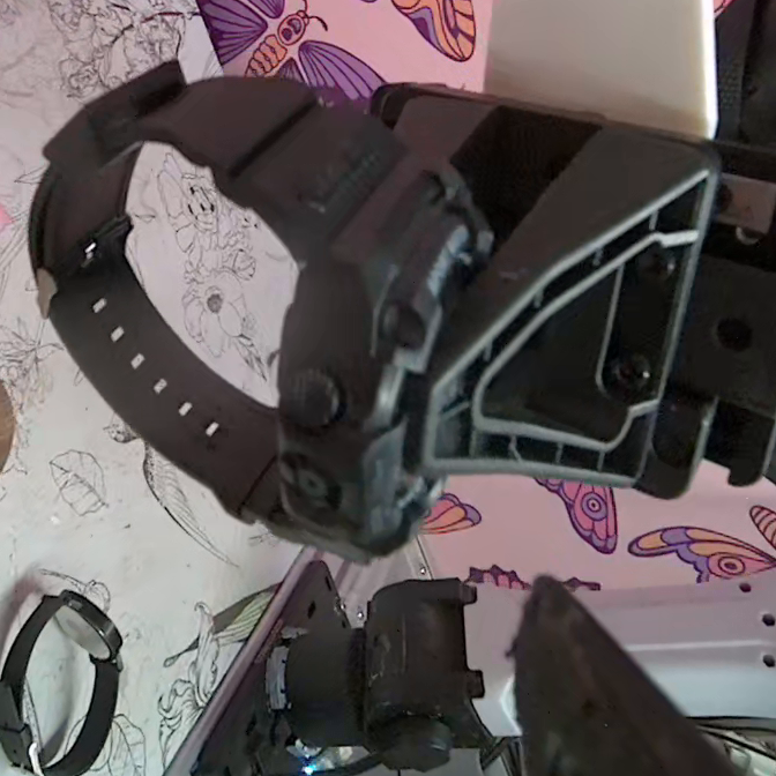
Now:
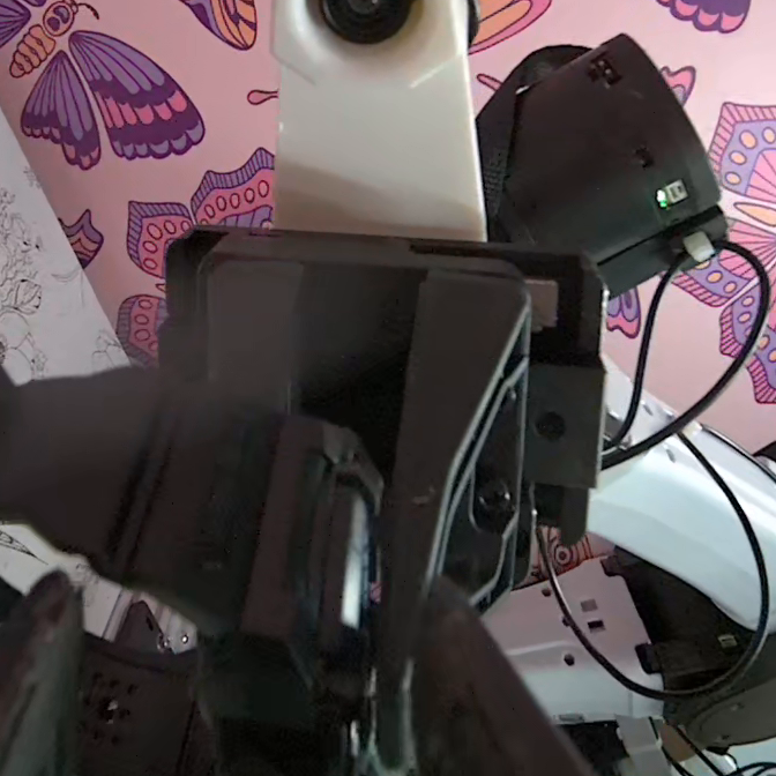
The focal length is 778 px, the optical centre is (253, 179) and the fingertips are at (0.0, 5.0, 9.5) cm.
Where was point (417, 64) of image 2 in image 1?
out of view
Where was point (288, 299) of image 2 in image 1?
[467, 127]
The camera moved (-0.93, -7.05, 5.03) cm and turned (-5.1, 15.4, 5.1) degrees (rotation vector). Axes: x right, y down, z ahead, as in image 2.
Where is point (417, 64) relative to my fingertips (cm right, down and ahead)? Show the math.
In image 1: out of view, so can't triangulate
Estimated depth ≈ 15.0 cm
Right of the camera = (x − centre x) × depth / focal length = (417 − 253) × 15.0 / 778 = 3.2 cm
Down from the camera = (y − centre y) × depth / focal length = (64 − 179) × 15.0 / 778 = -2.2 cm
From the fingertips = (right, down, depth) − fingertips = (3.2, -2.2, 15.0) − (0.0, 5.0, 9.5) = (3.2, -7.2, 5.5) cm
Is that point where the fingertips would close? no
